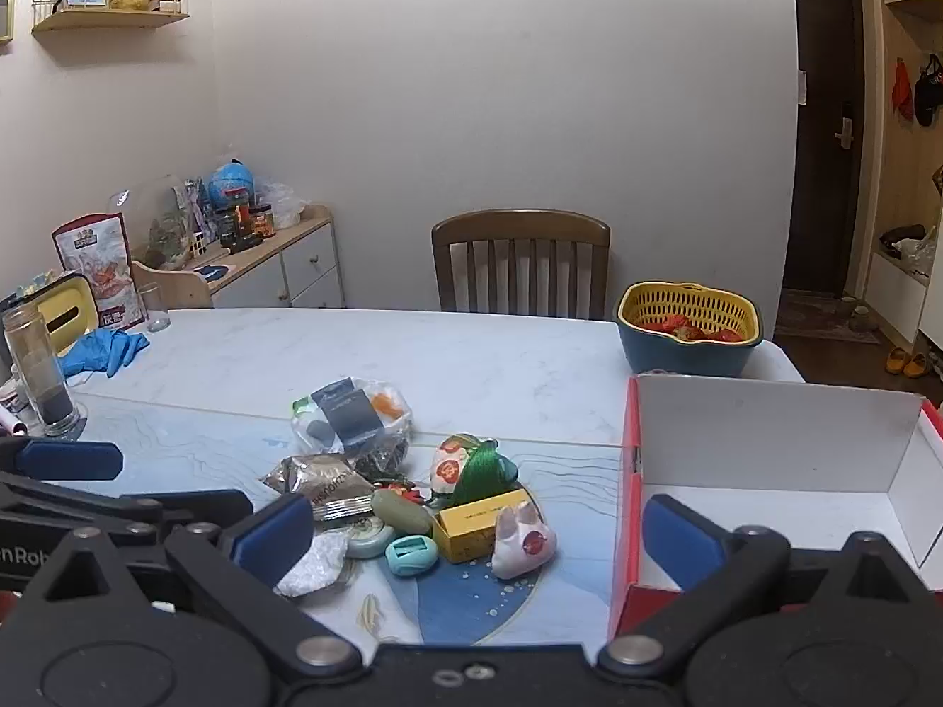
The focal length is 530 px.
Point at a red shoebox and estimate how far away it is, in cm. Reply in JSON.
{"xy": [813, 463], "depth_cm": 40.1}
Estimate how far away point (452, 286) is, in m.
1.392
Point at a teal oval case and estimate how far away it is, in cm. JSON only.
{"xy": [412, 555], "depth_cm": 37.3}
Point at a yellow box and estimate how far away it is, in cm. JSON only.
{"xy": [463, 530], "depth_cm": 38.0}
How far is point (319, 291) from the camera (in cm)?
142.1
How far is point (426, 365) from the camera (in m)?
0.672
